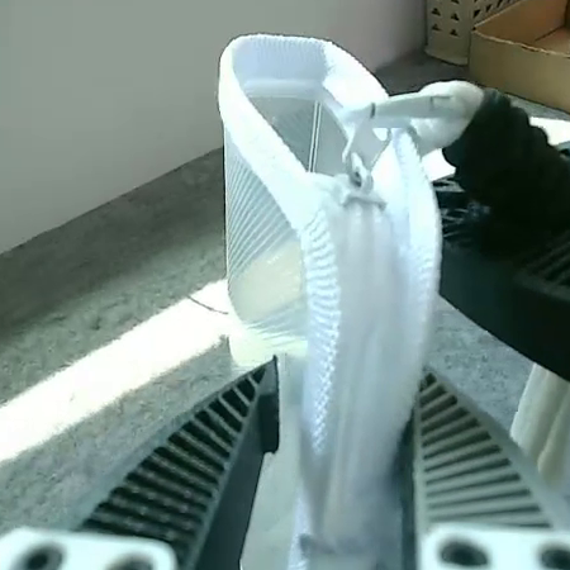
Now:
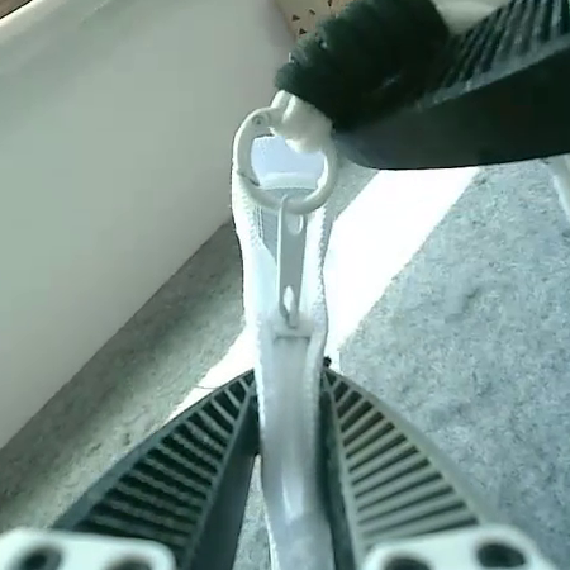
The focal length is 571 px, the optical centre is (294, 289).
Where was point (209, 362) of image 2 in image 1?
[209, 276]
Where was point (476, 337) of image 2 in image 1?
[510, 373]
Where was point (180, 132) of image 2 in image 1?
[264, 4]
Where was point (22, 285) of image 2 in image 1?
[34, 109]
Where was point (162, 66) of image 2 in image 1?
out of view
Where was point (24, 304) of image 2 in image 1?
[30, 131]
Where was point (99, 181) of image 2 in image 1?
[157, 25]
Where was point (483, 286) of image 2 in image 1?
hidden
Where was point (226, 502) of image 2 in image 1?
on the gripper
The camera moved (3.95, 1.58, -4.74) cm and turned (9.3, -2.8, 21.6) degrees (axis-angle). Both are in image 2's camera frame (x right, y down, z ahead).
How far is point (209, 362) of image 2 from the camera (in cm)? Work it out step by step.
Same point in image 1: (209, 276)
Lens distortion: small
Corrected for the turn = (209, 276) rotated by (-9.3, 2.8, -21.6) degrees = (254, 394)
Shift in x = 254 - 209 = 45 px
Pixels from centre = 254 - 294 = -40 px
Depth = (focal length × move right - pixels from centre × move ahead) / shift = (571 × 3.95 - (-40) × (-4.74)) / 45 = (2255.45 - 189.6) / 45 = 2065.85 / 45 = 45.9 cm
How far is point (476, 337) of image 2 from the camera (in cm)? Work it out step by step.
Same point in image 1: (510, 373)
Lens distortion: small
Corrected for the turn = (510, 373) rotated by (-9.3, 2.8, -21.6) degrees = (582, 375)
Shift in x = 582 - 476 = 106 px
Pixels from centre = 582 - 294 = 288 px
Depth = (focal length × move right - pixels from centre × move ahead) / shift = (571 × 3.95 - 288 × (-4.74)) / 106 = (2255.45 - (-1365.12)) / 106 = 3620.57 / 106 = 34.2 cm
